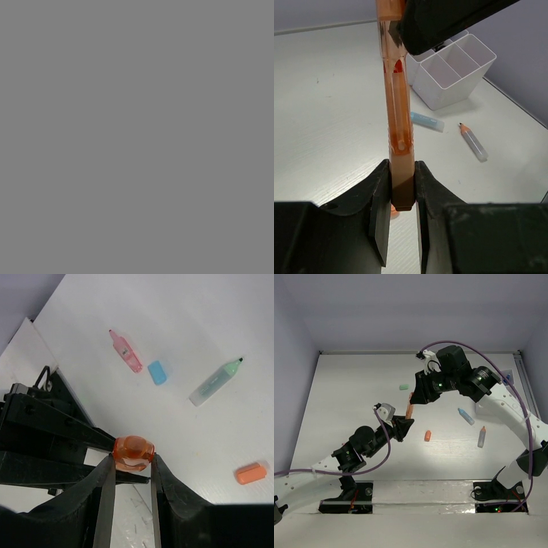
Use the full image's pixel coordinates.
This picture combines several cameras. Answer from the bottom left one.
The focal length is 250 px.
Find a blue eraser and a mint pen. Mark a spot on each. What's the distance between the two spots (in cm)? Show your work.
Blue eraser: pixel (157, 372), depth ≈ 44.9 cm
Mint pen: pixel (217, 381), depth ≈ 40.4 cm
Offset across the image ≈ 9.8 cm
Depth offset = 44.9 - 40.4 = 4.5 cm
Distance = √(offset across the image² + depth offset²) = √(9.8² + 4.5²) = 10.8 cm
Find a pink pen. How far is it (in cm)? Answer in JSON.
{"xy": [125, 351], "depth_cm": 48.6}
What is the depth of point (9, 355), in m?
0.67
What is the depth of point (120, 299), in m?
0.50
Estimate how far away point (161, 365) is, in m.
0.46
